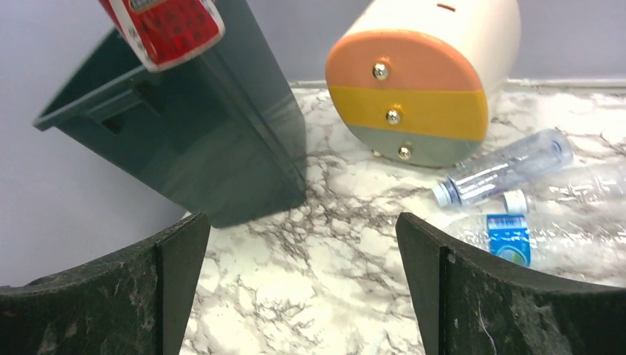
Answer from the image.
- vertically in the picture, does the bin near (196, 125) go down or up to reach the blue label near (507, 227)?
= down
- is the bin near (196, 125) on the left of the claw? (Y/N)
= Y
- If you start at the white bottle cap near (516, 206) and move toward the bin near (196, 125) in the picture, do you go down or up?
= up
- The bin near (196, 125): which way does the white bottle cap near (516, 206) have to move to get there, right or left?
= left
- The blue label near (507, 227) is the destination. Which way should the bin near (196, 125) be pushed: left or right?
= right
